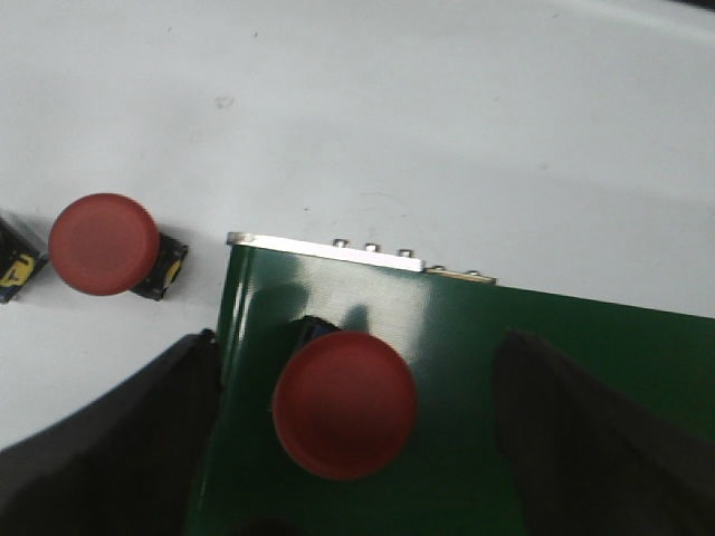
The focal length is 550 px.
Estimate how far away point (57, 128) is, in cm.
28.0
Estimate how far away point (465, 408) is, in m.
0.226
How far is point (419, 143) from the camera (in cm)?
30.8
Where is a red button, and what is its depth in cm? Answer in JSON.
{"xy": [343, 396], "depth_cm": 15.8}
